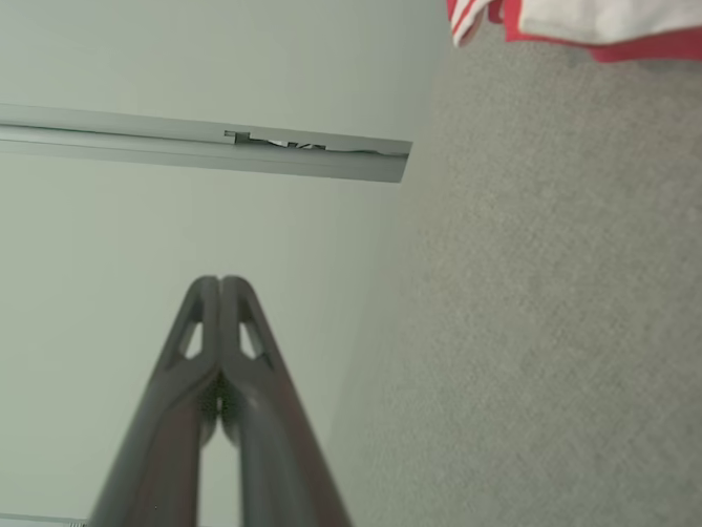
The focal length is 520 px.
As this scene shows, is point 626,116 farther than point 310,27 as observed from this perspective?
No

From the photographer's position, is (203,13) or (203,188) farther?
(203,188)

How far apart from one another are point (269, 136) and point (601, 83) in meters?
0.545

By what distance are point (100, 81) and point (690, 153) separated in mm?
639

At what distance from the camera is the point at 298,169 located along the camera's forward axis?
2.441 ft

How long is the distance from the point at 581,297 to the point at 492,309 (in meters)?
0.060

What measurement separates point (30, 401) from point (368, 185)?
2.566 feet

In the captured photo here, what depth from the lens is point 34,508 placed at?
44.79 inches

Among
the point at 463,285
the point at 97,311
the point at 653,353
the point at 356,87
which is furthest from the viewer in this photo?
the point at 97,311

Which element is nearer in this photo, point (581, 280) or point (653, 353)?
point (653, 353)

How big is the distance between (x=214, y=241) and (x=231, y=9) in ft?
1.100

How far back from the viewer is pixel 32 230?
0.715 metres

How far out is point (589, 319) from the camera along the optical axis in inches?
8.40

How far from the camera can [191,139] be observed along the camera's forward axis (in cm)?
69.1

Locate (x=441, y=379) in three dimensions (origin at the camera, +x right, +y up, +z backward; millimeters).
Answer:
(50, -67, -317)

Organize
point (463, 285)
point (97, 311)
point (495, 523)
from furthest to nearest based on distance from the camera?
1. point (97, 311)
2. point (463, 285)
3. point (495, 523)

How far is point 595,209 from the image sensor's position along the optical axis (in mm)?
215

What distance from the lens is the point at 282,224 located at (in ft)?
2.598

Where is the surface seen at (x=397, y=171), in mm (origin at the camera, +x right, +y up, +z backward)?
(62, 132, -776)

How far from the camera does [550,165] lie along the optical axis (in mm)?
243

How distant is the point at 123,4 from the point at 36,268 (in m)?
0.438

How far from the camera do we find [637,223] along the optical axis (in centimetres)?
19.6

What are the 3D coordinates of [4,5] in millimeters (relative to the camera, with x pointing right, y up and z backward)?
(-407, 312, -539)
